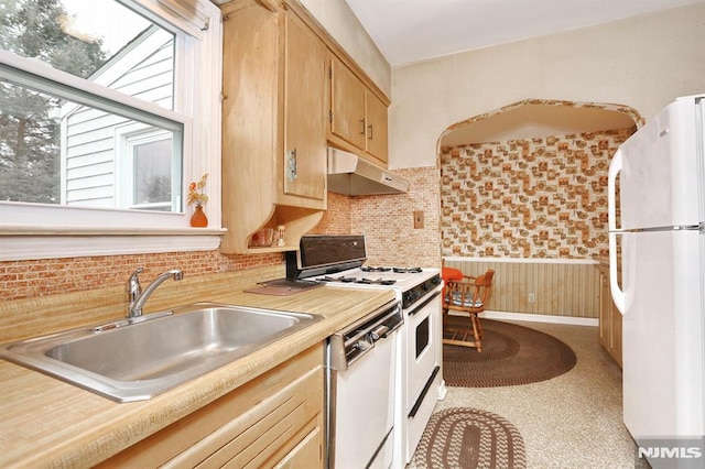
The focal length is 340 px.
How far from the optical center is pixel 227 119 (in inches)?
65.4

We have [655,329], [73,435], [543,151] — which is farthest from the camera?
[543,151]

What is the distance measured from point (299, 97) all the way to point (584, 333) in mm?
4212

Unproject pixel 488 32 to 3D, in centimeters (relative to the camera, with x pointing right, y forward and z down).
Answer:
(101, 252, -150)

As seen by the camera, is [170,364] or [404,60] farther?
[404,60]

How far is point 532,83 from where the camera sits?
258 centimetres

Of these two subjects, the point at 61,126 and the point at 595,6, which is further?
the point at 595,6

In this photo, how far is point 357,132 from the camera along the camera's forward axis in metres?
2.44

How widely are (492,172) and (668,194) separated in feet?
12.0

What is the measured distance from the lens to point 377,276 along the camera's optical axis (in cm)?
220

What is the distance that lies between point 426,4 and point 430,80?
72cm

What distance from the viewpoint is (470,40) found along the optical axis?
8.61 ft

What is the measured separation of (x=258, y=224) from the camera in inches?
62.0

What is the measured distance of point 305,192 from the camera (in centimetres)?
175

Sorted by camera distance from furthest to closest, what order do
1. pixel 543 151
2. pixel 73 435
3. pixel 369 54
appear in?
pixel 543 151 → pixel 369 54 → pixel 73 435

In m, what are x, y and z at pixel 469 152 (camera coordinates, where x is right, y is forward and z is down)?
(1.70, 4.91, -1.19)

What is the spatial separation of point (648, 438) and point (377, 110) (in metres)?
2.59

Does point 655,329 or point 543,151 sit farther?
point 543,151

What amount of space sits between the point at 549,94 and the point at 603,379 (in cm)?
231

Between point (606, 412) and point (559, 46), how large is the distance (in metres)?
2.60

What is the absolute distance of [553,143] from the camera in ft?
14.7

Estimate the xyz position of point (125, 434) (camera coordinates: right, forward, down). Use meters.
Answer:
(-0.35, 0.52, 0.31)

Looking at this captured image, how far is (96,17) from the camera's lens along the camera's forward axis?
1.30 meters
